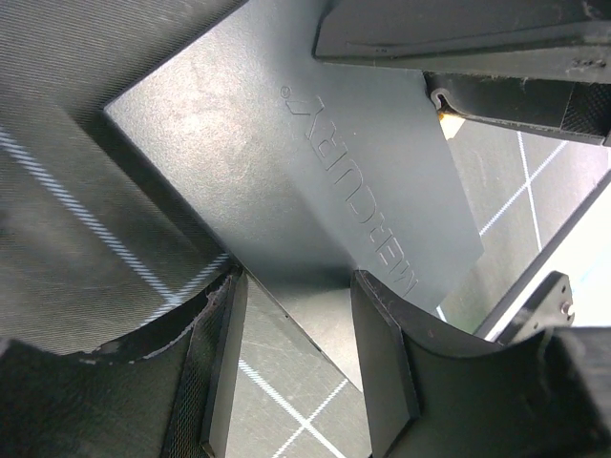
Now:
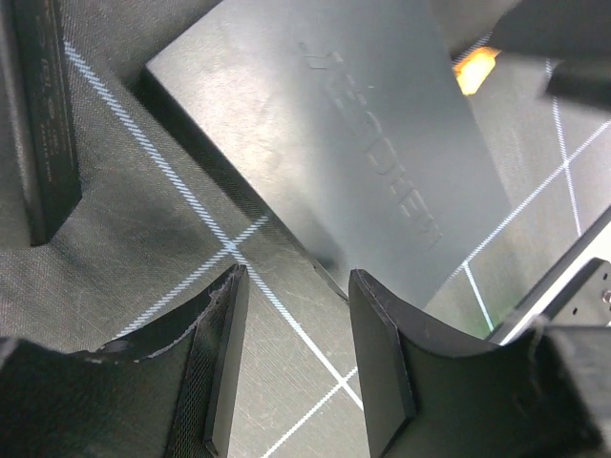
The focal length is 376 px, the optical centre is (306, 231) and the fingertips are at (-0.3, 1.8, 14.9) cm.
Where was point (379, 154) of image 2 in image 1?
[359, 202]
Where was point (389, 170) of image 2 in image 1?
[369, 218]
